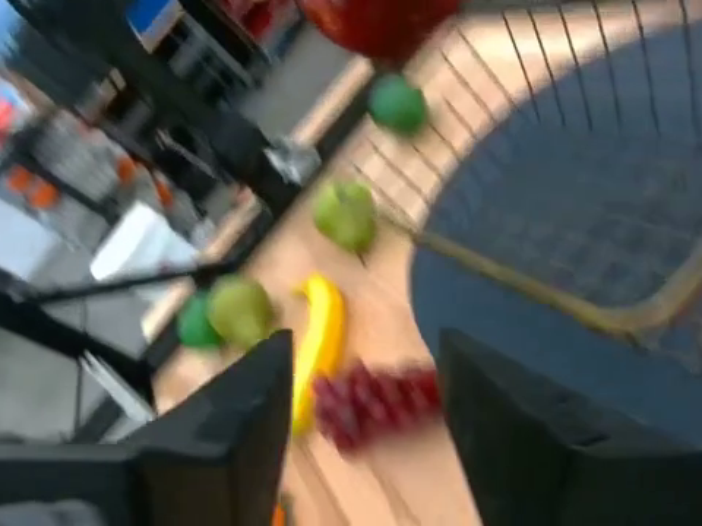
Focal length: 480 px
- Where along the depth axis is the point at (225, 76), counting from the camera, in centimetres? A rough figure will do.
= 414
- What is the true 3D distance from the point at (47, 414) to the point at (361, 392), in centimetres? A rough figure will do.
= 377
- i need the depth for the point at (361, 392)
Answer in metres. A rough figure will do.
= 0.37
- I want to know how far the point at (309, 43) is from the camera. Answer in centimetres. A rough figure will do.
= 406
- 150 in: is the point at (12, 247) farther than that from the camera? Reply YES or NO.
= YES
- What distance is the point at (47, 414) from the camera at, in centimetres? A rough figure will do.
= 326
